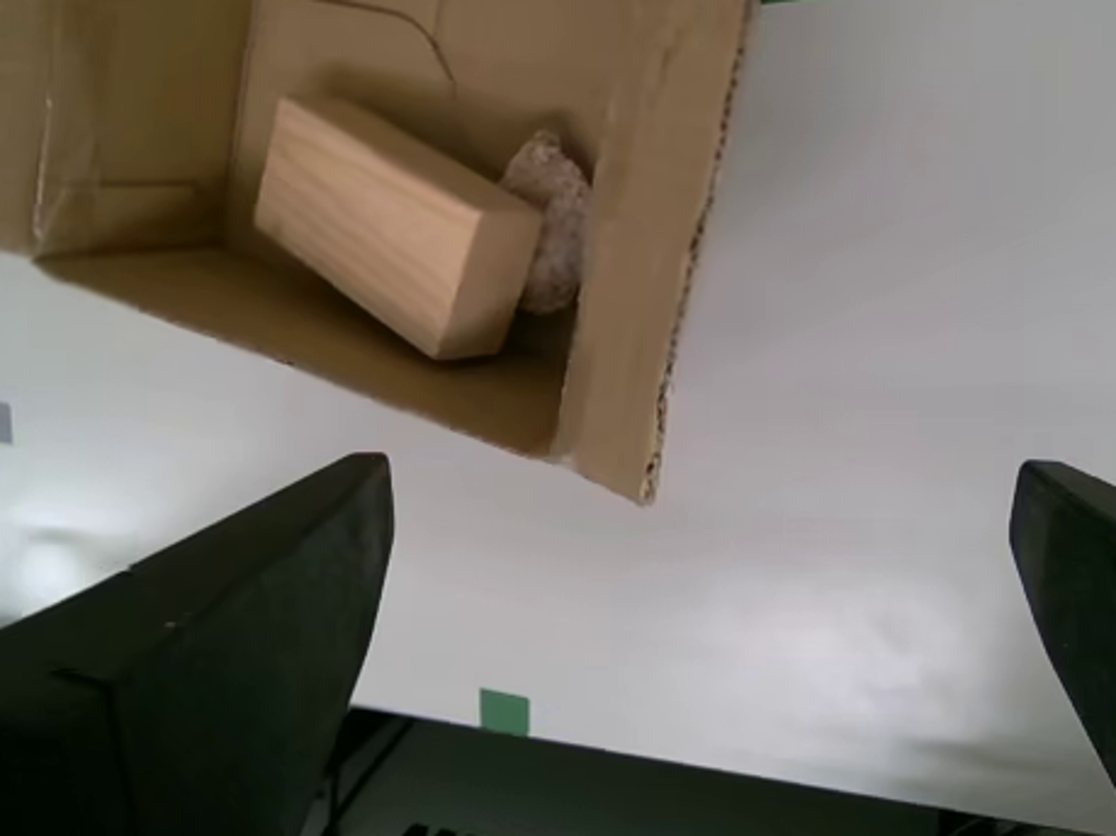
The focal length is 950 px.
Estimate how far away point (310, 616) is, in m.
0.09
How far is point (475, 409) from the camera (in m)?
0.32
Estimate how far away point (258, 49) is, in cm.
43.1
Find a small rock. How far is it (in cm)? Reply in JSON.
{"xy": [550, 219], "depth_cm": 36.7}
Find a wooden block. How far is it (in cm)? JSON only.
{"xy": [392, 224], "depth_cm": 35.3}
